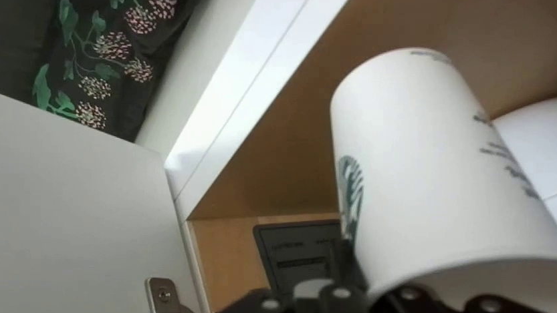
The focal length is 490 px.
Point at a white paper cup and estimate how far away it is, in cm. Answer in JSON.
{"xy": [449, 225], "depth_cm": 13.5}
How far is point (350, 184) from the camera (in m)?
0.17
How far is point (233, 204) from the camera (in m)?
0.32
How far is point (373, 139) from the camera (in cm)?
16.7
